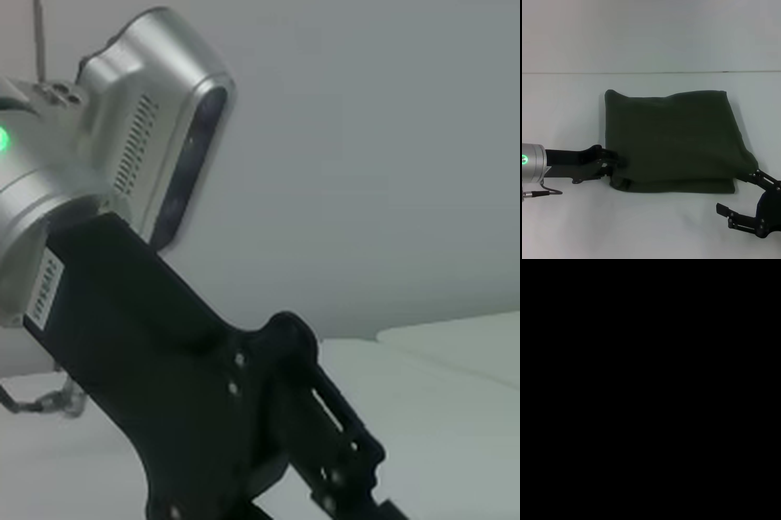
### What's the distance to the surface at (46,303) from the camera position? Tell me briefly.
I'd estimate 40.7cm.

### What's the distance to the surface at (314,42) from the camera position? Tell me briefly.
I'd estimate 88.7cm.

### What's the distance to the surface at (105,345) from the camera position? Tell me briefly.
I'd estimate 39.6cm.

